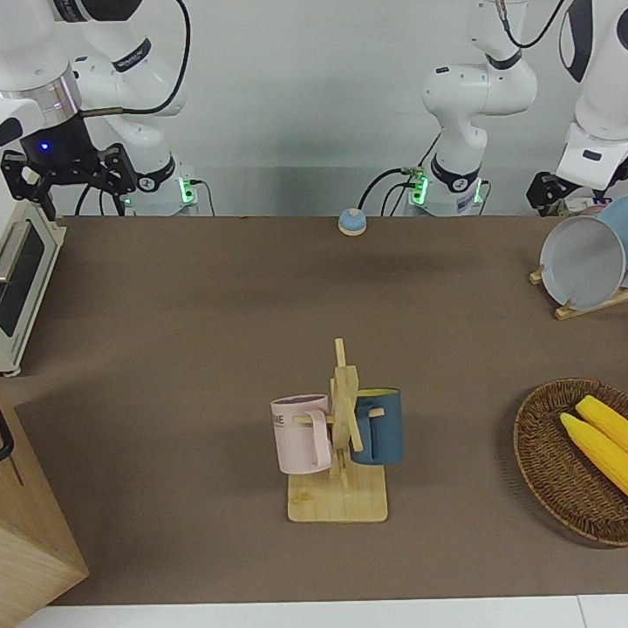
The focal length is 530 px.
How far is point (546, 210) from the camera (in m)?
0.852
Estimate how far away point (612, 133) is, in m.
0.650
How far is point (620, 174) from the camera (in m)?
0.811
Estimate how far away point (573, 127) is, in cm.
68.9
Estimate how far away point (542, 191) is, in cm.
79.0
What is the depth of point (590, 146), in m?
0.677
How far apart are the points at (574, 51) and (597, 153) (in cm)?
12.5
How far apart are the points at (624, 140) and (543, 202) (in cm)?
17.9
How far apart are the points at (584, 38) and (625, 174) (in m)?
0.269
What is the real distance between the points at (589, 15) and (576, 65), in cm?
5.3
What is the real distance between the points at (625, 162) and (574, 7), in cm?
24.9
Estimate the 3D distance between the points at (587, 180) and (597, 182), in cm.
1.3
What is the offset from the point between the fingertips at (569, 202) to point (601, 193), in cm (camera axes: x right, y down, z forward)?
4.0, -1.0, -2.4
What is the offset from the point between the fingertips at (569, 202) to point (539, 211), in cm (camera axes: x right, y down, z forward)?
-5.6, 1.8, -1.8
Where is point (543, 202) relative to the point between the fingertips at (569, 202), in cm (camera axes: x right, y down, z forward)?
-5.9, 0.9, -4.1
